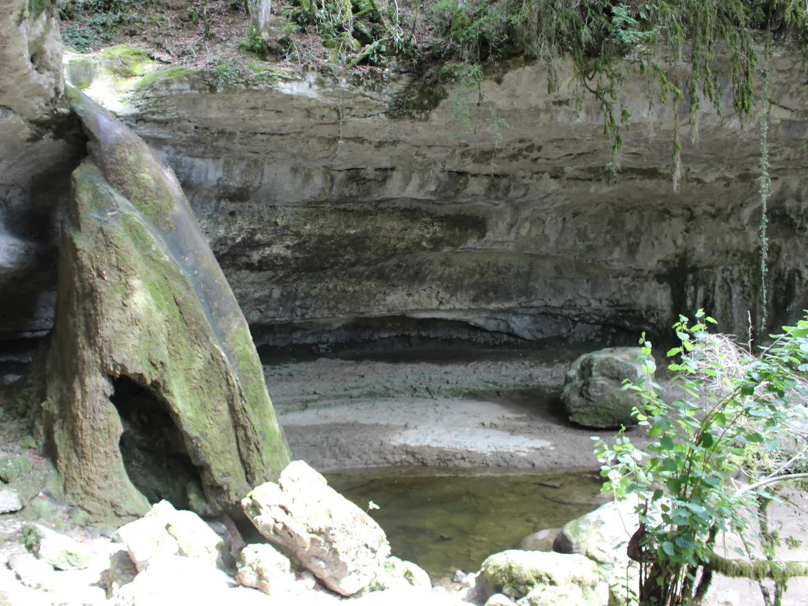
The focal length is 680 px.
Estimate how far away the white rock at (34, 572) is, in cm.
418.4
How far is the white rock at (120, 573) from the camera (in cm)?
418.0
